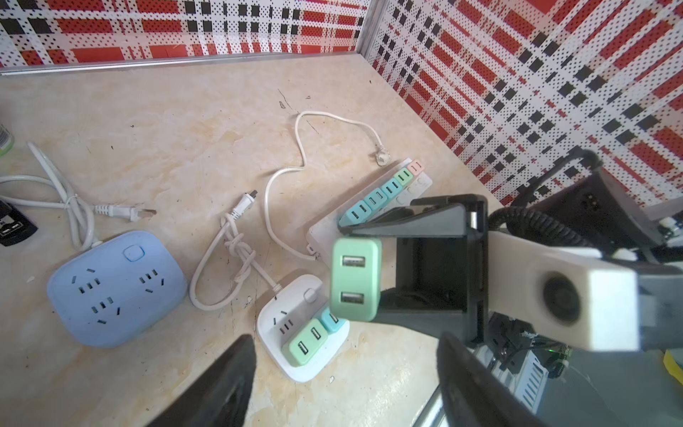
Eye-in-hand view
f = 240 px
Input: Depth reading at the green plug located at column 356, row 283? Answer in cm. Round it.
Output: 13
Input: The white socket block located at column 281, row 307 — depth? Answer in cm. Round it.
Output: 30
